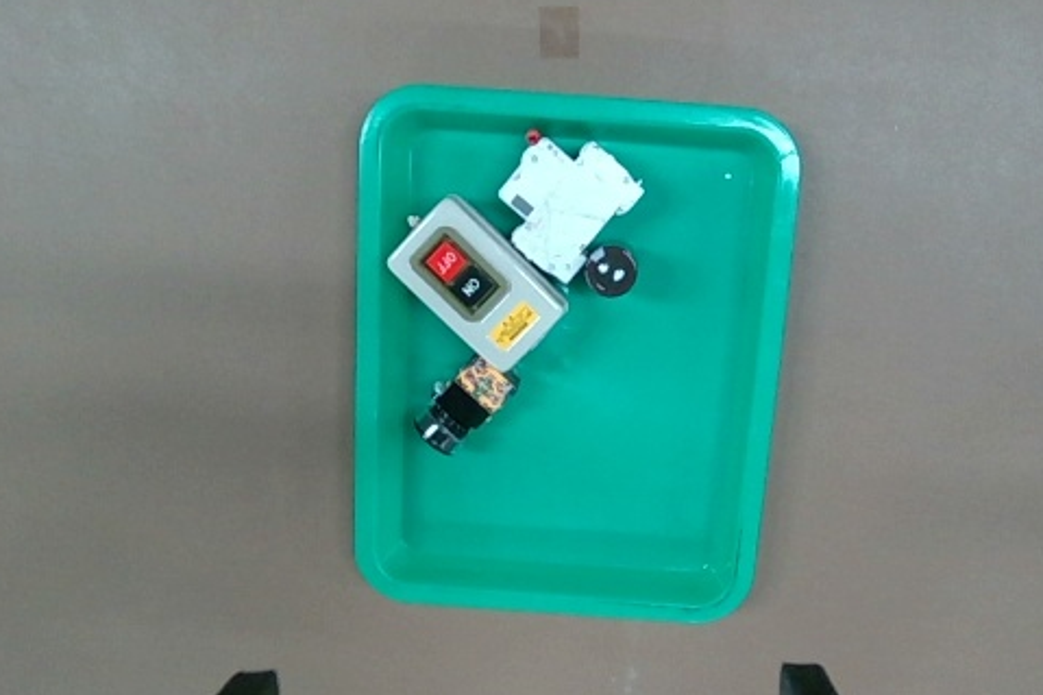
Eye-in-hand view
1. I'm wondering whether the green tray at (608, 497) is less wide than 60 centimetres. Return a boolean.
true
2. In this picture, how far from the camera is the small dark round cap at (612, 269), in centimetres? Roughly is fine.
49 centimetres
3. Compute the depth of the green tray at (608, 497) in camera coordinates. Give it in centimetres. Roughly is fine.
58 centimetres
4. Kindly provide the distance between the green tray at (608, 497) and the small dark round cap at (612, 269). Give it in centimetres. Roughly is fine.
17 centimetres
